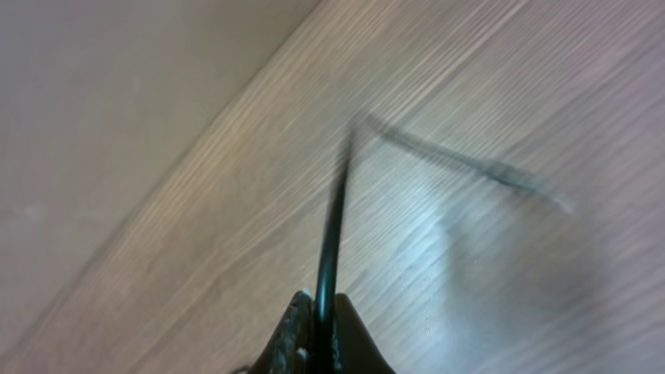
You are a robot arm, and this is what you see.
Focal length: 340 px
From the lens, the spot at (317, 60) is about 36.8cm away.
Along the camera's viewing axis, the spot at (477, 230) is 28.2cm out.
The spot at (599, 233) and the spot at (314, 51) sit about 31.0cm from each other.
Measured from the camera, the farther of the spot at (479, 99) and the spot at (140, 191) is the spot at (140, 191).
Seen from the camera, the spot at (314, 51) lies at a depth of 37.1cm.
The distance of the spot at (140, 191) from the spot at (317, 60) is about 28.1cm.
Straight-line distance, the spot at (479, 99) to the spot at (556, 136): 6.8cm.
